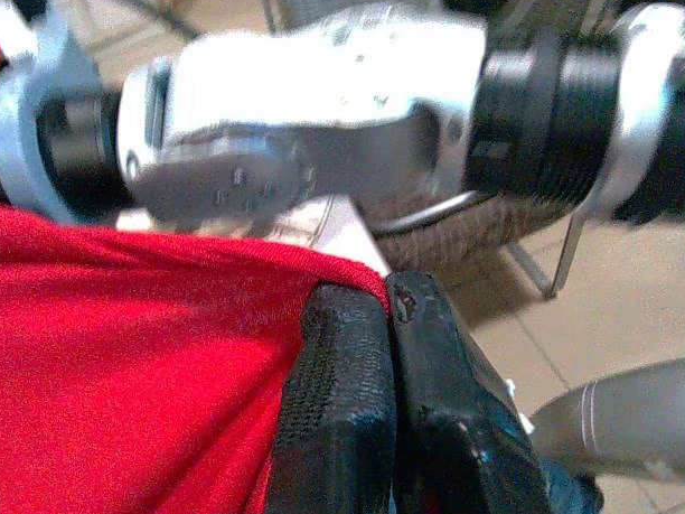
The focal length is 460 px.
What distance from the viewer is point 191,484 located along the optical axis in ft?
0.354

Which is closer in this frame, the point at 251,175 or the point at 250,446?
the point at 250,446

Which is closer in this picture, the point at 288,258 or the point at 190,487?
the point at 288,258

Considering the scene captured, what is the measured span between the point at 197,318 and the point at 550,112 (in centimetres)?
11.6

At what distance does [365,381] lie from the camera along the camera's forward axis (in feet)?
0.199

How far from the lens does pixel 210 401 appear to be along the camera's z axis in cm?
11.1

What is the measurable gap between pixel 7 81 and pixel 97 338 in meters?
0.095

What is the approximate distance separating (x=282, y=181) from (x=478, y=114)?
0.209ft

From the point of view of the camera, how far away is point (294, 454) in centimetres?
5.6

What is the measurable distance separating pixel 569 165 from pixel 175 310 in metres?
0.124

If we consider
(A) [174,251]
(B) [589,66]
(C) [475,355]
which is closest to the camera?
(C) [475,355]

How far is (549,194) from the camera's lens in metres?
0.157

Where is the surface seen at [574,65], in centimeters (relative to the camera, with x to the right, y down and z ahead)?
(6.9, -5.7, 13.4)

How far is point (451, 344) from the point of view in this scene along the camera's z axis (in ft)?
0.219

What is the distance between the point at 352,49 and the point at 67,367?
0.115 m

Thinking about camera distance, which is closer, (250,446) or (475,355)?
(475,355)

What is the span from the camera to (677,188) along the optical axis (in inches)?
5.54

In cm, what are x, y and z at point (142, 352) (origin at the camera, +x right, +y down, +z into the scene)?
(-4.7, 2.3, 10.8)

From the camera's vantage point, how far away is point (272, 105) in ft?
0.434

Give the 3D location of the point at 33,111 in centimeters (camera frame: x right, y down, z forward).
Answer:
(-9.7, -4.6, 14.1)

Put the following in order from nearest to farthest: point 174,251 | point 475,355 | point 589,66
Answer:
1. point 475,355
2. point 174,251
3. point 589,66

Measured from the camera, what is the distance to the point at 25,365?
0.105 m

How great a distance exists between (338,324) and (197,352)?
0.178 feet
